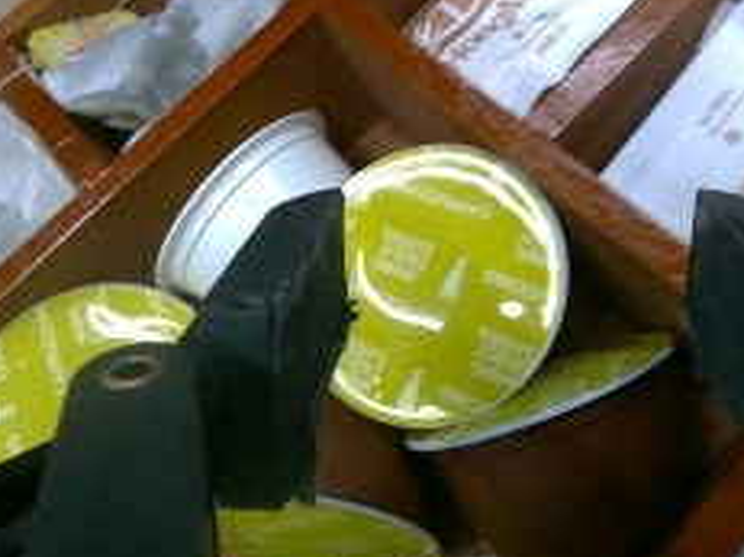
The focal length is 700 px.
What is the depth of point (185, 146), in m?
0.151
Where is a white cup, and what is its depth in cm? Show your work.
Location: (285, 165)
Edge pixels: (154, 274), (325, 137)
Span in pixels = sqrt((325 - 154)^2 + (274 - 137)^2) = 219 px
True span: about 4.6 cm
Depth = focal length * true span / span in pixels = 700 * 4.6 / 219 = 14.7 cm
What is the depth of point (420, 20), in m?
0.171
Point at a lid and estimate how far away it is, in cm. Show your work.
Location: (455, 249)
Edge pixels: (444, 423), (463, 146)
Span in pixels = sqrt((463 - 444)^2 + (423 - 146)^2) = 278 px
True span: about 5.1 cm
Depth = focal length * true span / span in pixels = 700 * 5.1 / 278 = 12.8 cm
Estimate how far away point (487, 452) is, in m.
0.114
